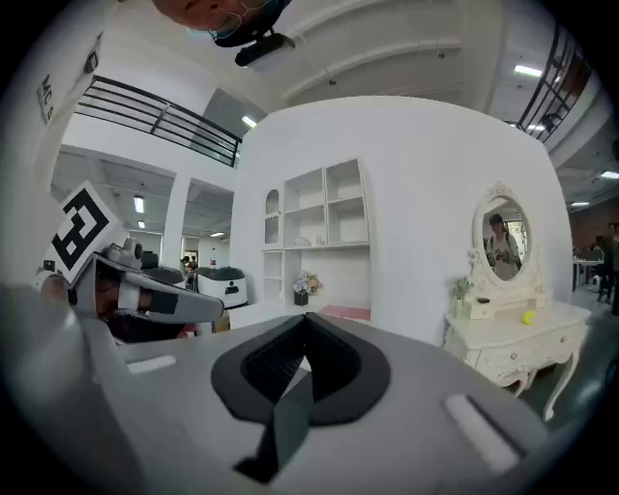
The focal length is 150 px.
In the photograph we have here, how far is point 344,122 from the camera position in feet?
3.998

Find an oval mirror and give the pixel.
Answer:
(501, 241)

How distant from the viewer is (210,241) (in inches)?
203.39

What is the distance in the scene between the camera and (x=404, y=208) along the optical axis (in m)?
0.937

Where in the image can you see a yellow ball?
(527,315)

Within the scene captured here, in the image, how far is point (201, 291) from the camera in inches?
48.54

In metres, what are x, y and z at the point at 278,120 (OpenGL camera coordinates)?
(-0.469, 1.860, -1.768)

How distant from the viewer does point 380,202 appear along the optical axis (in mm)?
1032

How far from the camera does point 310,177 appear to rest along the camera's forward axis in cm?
116.8

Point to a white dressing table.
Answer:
(513, 338)

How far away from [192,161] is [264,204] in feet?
4.661

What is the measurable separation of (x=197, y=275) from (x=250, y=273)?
2.016 ft

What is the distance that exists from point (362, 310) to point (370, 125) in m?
1.621

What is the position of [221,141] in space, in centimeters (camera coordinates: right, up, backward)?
(-162.6, 191.9, -214.1)

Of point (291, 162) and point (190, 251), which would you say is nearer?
point (291, 162)

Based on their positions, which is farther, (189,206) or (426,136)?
(189,206)

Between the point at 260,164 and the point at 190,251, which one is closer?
the point at 260,164

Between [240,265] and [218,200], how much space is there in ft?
4.667

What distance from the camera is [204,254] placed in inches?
194.75

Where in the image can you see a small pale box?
[482, 307]

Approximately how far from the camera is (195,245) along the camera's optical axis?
16.154ft
